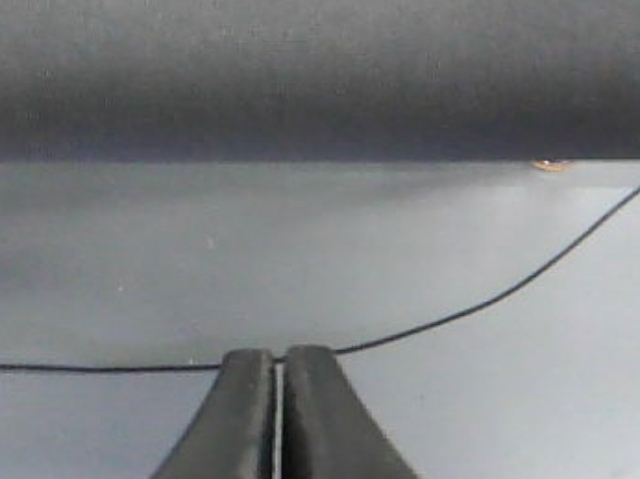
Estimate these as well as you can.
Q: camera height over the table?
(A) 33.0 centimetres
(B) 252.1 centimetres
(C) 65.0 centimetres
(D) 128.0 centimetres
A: A
